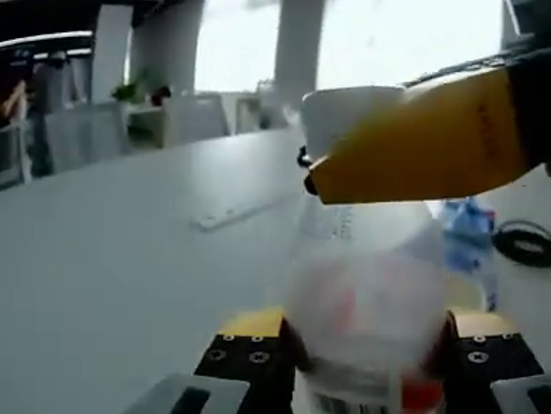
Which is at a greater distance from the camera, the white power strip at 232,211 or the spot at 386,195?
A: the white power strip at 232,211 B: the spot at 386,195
A
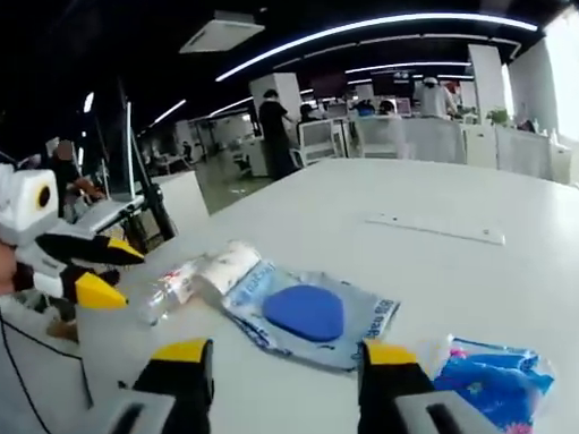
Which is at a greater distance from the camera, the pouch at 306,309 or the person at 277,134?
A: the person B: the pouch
A
